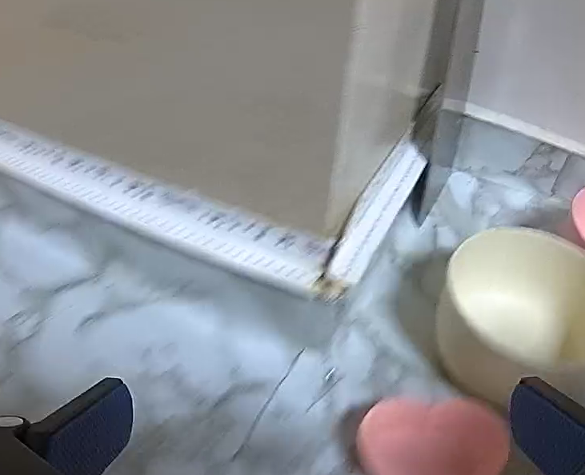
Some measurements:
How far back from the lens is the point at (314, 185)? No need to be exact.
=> It's about 30cm away.
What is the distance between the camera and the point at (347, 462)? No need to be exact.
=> I'd say 30cm.
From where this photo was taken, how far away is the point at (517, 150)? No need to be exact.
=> Maybe 48cm.
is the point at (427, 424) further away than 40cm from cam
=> no
